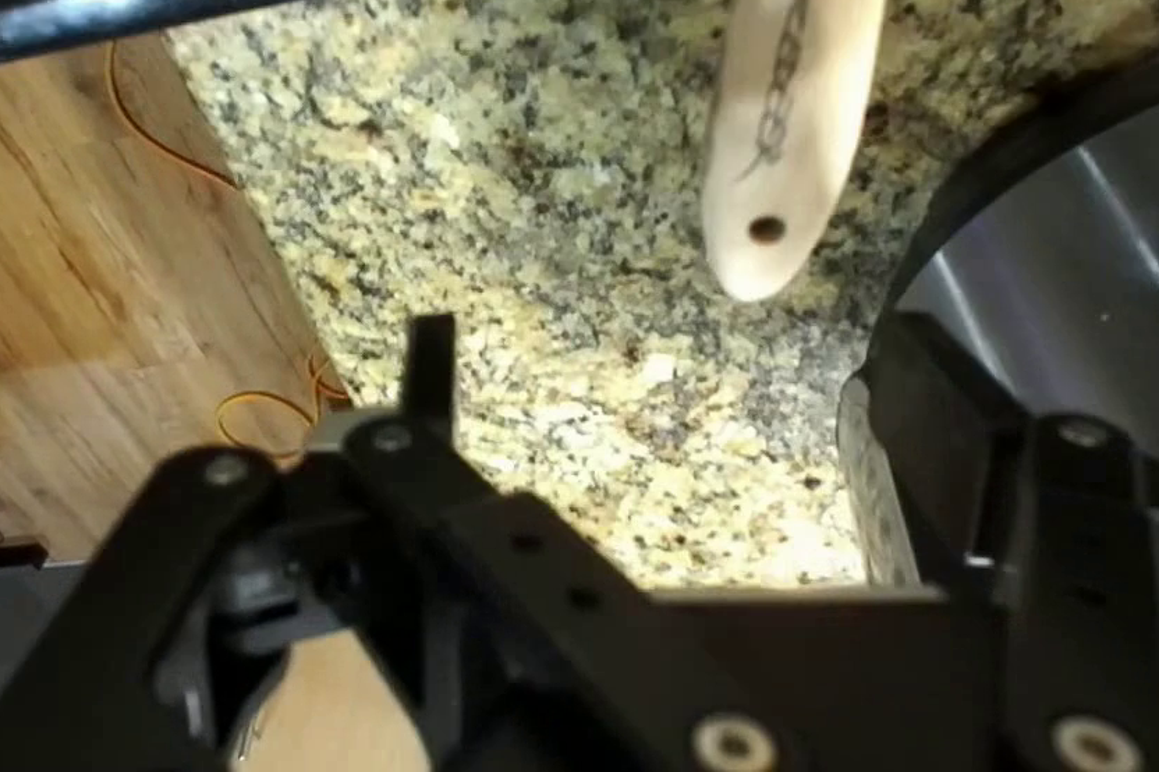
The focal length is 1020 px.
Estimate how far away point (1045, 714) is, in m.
0.07
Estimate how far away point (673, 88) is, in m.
0.32
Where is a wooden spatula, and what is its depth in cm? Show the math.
Position in the image: (800, 42)
Opposite edges: (732, 16), (877, 43)
Apparent size = sqrt((877 - 732)^2 + (43 - 16)^2) = 147 px
Physical size ≈ 2.1 cm
Depth = focal length * physical size / apparent size = 1020 * 2.1 / 147 = 14.6 cm
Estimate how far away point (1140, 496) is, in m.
0.11
